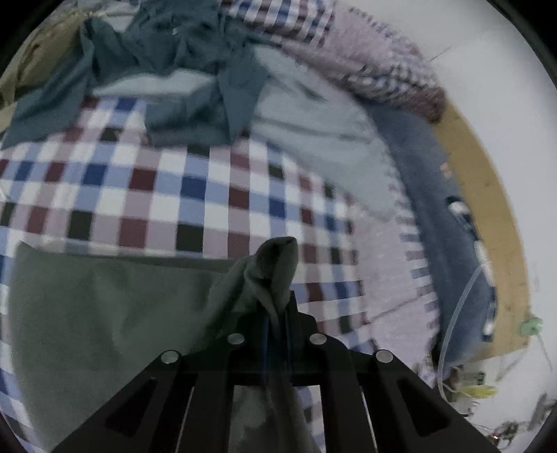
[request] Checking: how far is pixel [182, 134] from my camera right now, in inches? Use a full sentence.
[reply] Relative to the camera, pixel [182, 134] sits at a depth of 7.2 inches.
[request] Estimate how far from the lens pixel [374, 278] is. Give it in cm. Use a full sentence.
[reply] The z-distance from the camera to pixel [374, 278] is 32.7 centimetres.
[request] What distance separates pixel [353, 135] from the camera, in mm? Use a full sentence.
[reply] The estimated depth of pixel [353, 135] from the camera is 378 millimetres.
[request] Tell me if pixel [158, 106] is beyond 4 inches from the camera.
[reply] Yes.
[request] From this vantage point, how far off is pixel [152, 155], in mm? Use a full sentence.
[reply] Looking through the camera, pixel [152, 155] is about 165 millimetres away.
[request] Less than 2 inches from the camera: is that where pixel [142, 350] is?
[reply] No.
